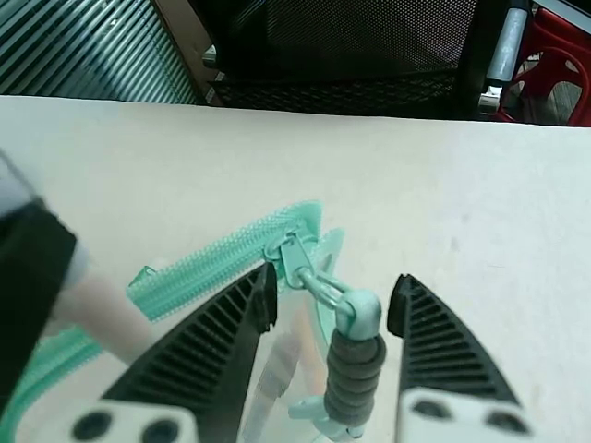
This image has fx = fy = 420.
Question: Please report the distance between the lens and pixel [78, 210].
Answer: 0.369 meters.

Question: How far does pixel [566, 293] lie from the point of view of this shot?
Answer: 0.295 meters.

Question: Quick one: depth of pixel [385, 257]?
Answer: 0.320 meters.

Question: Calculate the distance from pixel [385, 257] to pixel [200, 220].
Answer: 0.156 meters.

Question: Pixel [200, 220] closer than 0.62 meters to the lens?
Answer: Yes.

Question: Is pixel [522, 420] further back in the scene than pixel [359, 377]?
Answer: No.

